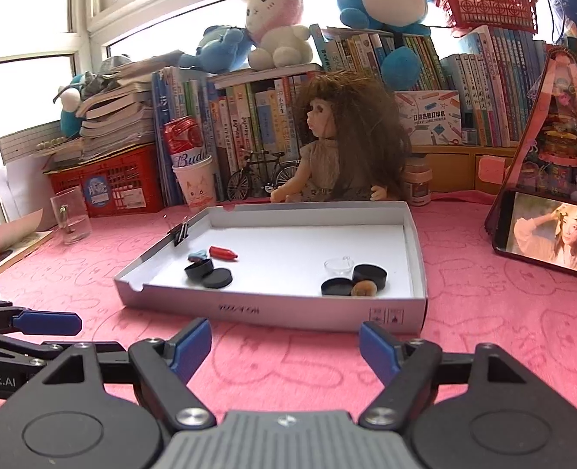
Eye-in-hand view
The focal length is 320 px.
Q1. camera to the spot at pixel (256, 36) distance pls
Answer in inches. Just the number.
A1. 24.1

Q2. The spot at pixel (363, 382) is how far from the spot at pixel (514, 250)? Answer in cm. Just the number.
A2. 25.3

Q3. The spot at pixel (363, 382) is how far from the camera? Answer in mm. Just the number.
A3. 200

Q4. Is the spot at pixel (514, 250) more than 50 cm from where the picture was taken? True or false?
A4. False

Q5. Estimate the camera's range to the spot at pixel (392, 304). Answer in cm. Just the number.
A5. 22.8

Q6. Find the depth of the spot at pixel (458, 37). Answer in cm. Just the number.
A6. 49.5

